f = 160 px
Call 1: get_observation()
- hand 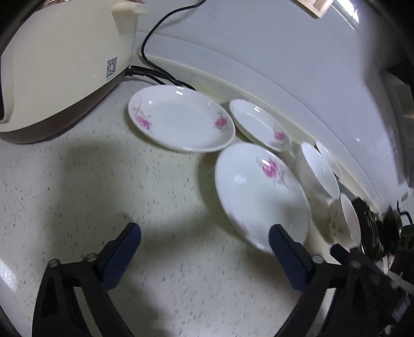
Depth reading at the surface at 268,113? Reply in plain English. Close to 0.323 meters.
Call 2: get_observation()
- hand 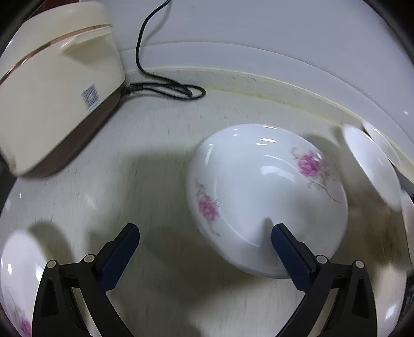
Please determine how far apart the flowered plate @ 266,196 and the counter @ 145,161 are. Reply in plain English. ~0.120 meters
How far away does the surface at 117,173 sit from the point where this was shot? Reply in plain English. 0.143 meters, roughly.
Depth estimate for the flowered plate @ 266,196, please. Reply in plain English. 0.129 meters.
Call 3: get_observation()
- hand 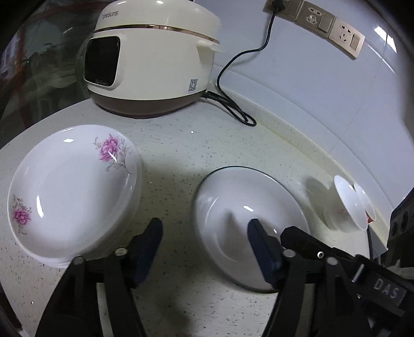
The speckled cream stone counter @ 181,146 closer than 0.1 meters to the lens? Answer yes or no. no
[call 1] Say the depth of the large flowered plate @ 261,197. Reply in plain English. Roughly 0.214 meters.
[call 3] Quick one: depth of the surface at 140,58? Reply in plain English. The camera is 0.164 meters from the surface at 140,58.
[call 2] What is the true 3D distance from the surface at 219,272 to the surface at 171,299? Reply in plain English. Around 0.039 meters, point to point.
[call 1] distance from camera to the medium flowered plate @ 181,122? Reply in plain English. About 0.243 meters.
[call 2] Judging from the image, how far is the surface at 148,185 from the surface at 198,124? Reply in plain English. Estimated: 0.099 meters.
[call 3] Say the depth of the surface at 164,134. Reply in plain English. It's roughly 0.245 meters from the lens.
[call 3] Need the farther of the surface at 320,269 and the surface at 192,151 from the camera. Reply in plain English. the surface at 192,151
